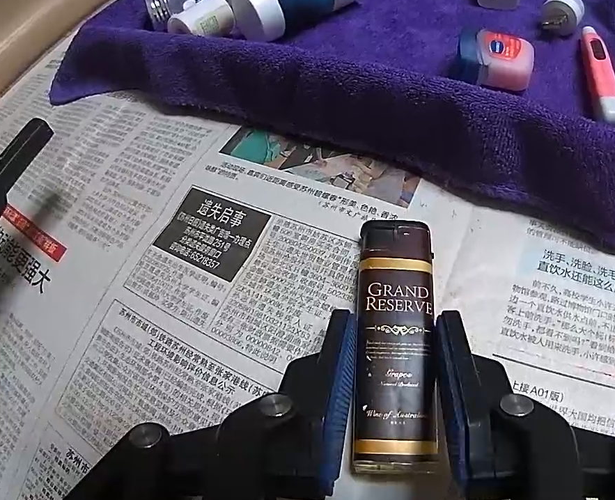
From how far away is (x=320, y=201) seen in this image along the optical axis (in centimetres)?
15.9

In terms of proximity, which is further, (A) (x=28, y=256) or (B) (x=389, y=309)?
(A) (x=28, y=256)

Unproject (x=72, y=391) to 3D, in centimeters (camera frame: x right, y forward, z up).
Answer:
(-9.0, 13.7, -5.3)

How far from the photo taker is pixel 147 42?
191 millimetres

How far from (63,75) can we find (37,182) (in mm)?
93

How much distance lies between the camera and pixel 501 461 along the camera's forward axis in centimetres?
6.5

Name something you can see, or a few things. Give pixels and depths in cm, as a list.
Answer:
- purple towel (388, 102): 14.1 cm

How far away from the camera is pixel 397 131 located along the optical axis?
0.484 feet

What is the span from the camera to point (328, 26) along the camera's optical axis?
0.722 feet

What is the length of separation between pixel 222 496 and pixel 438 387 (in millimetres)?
66

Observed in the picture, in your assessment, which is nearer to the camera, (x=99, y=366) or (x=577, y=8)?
(x=99, y=366)

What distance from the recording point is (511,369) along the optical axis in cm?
11.3

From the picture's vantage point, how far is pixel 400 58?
0.19m

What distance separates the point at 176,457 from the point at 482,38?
0.619 feet

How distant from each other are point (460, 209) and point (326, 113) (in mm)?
63

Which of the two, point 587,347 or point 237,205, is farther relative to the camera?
point 237,205

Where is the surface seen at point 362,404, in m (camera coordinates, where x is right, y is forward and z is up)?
(0.013, 0.106, -0.040)

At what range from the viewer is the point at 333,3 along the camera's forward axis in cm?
21.4
